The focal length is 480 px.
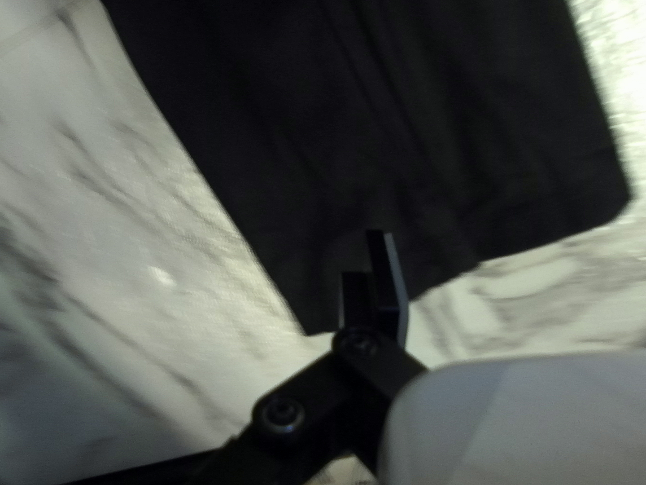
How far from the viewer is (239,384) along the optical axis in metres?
0.358

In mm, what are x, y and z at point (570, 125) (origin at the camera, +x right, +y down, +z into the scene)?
(120, -57, 236)

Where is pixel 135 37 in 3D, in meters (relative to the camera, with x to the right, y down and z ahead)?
(-0.093, -0.102, 0.244)

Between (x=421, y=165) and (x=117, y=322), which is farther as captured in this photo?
(x=117, y=322)

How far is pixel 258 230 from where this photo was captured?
280mm

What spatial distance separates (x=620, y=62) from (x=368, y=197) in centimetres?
13.6

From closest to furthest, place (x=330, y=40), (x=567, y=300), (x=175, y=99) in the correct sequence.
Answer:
(x=330, y=40)
(x=175, y=99)
(x=567, y=300)

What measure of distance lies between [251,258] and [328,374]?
0.693ft

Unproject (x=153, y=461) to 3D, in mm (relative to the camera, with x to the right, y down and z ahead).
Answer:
(-146, 188, 413)

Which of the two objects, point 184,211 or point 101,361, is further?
point 101,361

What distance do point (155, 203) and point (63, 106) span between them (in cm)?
7.2

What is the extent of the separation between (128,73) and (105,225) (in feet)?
0.321

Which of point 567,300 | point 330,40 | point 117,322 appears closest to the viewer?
point 330,40

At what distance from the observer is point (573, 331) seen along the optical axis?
0.986ft

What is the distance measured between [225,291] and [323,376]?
22.9cm

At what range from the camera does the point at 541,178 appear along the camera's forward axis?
0.246 m

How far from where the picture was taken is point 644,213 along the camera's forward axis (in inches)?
10.30

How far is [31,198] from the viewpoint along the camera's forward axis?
30.5 centimetres

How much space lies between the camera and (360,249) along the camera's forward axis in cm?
27.4

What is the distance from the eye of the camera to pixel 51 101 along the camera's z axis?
0.901 feet

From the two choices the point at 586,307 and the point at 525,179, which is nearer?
the point at 525,179

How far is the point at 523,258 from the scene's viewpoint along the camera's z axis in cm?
28.3

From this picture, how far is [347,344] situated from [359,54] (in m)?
0.181
